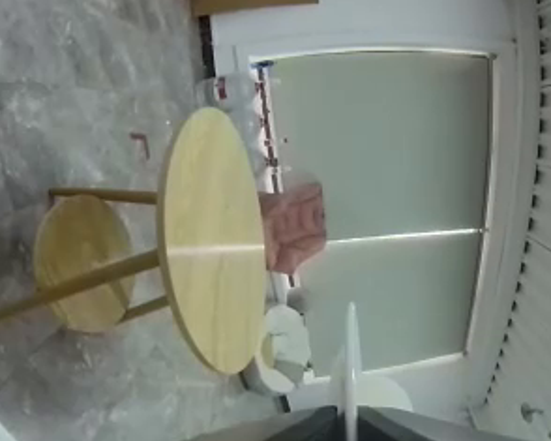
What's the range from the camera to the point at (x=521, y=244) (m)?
roughly 2.10 meters
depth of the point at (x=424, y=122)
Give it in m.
roughly 2.28 meters
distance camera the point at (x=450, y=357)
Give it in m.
roughly 2.78 meters
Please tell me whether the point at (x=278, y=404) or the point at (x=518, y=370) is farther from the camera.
the point at (x=278, y=404)
